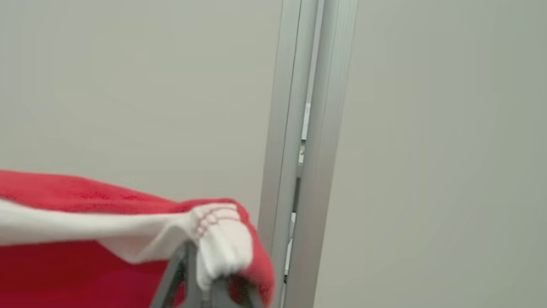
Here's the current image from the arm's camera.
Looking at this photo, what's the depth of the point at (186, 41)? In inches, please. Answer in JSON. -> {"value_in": 17.9}
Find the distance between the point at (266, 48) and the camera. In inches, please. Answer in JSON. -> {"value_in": 17.9}
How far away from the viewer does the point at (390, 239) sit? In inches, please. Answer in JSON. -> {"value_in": 18.1}
